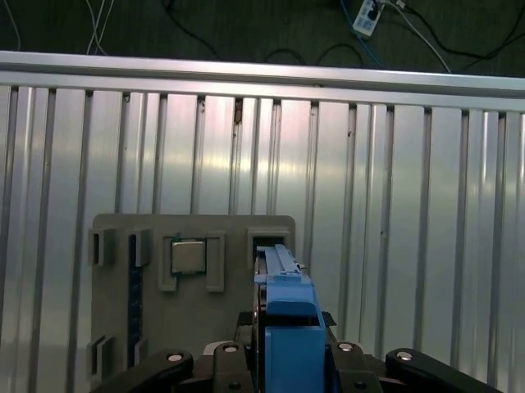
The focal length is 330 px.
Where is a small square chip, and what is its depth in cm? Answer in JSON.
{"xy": [188, 255], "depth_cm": 32.1}
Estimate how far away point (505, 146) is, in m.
0.340
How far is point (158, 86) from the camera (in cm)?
34.3
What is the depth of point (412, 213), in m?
0.338
